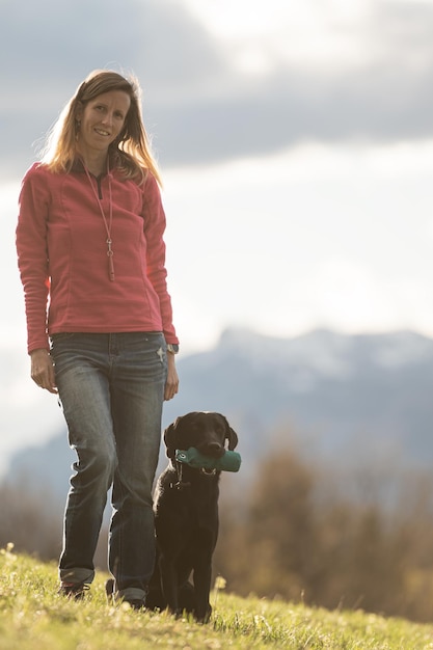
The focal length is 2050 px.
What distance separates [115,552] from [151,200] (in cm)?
221

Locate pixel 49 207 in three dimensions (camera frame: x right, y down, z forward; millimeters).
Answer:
(-984, -694, 12078)

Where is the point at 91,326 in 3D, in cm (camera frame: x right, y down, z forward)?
(-72, 1, 1183)

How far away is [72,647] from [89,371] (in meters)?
3.91

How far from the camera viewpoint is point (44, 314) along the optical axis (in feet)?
39.4

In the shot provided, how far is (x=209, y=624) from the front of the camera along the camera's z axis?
470 inches

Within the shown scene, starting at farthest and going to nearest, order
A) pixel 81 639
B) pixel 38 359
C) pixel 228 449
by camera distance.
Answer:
pixel 228 449 → pixel 38 359 → pixel 81 639

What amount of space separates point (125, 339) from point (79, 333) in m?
0.30

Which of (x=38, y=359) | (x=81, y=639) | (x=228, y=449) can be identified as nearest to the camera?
(x=81, y=639)

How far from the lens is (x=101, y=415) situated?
11672 mm

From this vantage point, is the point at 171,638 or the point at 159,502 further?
the point at 159,502

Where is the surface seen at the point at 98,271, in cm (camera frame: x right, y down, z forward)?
(-69, -31, 1199)

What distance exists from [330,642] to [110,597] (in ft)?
5.26

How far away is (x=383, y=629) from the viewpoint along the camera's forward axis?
18.2 meters

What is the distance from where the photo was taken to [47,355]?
11852 mm

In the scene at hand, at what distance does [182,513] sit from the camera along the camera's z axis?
41.2 ft

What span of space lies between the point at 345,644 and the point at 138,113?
363 cm

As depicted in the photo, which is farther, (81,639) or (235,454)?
(235,454)

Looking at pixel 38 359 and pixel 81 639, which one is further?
pixel 38 359

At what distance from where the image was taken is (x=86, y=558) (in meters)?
12.0

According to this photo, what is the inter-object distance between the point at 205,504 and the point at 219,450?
401mm

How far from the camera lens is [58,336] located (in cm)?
1192

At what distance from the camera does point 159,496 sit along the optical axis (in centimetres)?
1289
